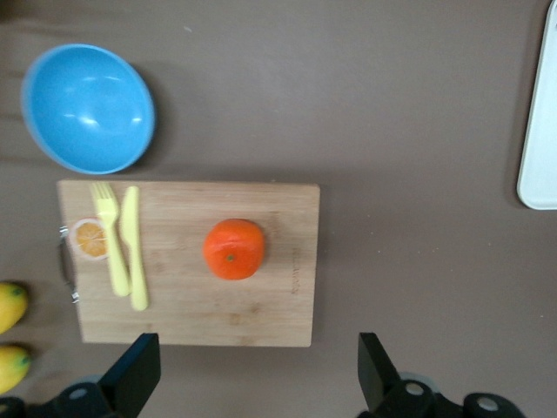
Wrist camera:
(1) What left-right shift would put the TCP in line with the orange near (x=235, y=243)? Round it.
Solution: I'd say 4 cm left.
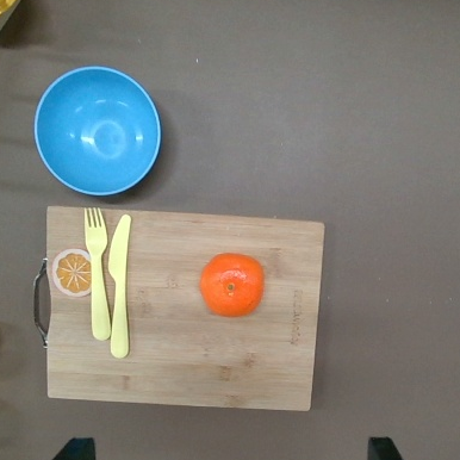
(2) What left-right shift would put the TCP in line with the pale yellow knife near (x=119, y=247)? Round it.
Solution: I'd say 16 cm left.
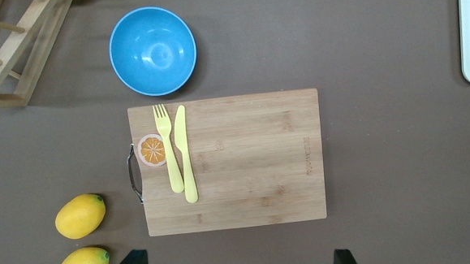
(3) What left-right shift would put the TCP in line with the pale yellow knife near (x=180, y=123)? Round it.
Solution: I'd say 13 cm left.
